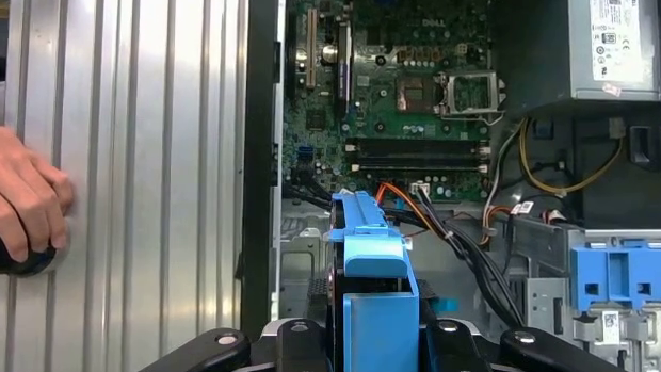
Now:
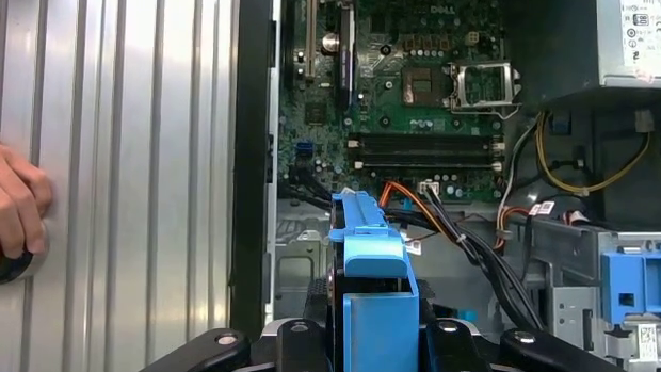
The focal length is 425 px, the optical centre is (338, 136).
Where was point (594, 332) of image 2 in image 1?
[563, 318]
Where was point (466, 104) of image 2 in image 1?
[455, 111]
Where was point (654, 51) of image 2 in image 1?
[620, 67]
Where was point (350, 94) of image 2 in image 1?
[347, 103]
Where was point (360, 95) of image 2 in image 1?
[357, 103]
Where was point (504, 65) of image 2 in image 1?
[490, 75]
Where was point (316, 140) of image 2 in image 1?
[316, 144]
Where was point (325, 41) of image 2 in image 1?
[325, 52]
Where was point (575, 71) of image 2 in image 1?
[551, 84]
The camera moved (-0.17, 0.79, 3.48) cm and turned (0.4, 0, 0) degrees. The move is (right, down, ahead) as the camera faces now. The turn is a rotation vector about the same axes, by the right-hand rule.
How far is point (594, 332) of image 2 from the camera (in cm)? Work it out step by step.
In image 1: (563, 318)
Lens distortion: small
With the camera's turn undone = (563, 318) rotated by (-0.4, 0, 0) degrees = (564, 322)
Disparity in x = 564 - 594 = -30 px
Pixels from centre = 564 - 338 = 226 px
Depth = (focal length * move right - pixels from centre * move ahead) / disparity = (425 * (-0.17) - 226 * 3.48) / (-30) = (-72.25 - 786.48) / (-30) = -858.73 / (-30) = 28.6 cm
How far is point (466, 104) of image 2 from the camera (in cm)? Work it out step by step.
In image 1: (455, 111)
Lens distortion: small
With the camera's turn undone = (455, 111) rotated by (-0.4, 0, 0) degrees = (455, 114)
Disparity in x = 455 - 466 = -11 px
Pixels from centre = 455 - 338 = 117 px
Depth = (focal length * move right - pixels from centre * move ahead) / disparity = (425 * (-0.17) - 117 * 3.48) / (-11) = (-72.25 - 407.16) / (-11) = -479.41 / (-11) = 43.6 cm
